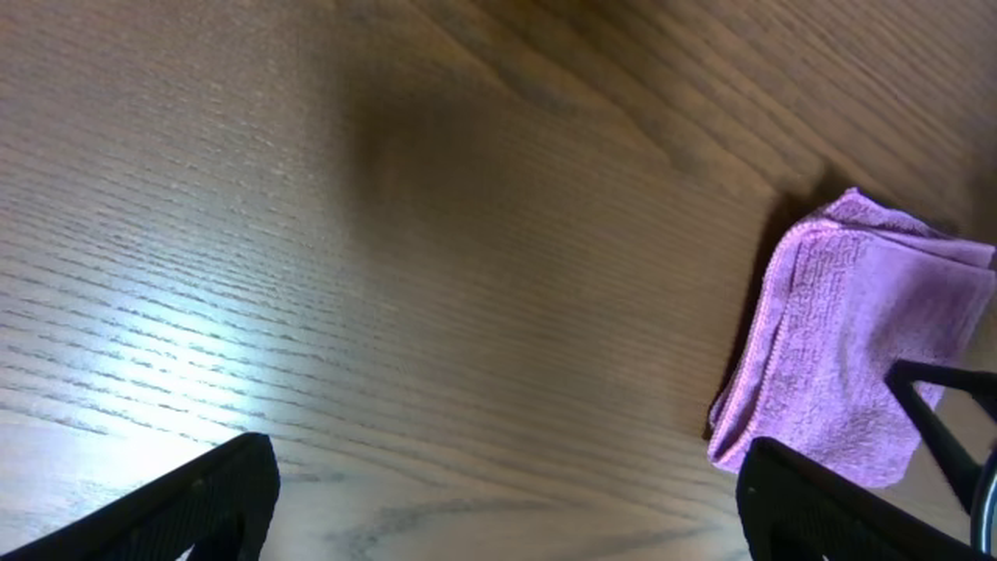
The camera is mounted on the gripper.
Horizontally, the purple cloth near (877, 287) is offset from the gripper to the right.
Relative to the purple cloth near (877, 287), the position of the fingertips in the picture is lower.
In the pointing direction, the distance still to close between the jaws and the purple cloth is 185 mm.
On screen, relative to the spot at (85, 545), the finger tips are higher.
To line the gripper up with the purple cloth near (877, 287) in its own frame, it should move 215 mm to the right and 56 mm down.
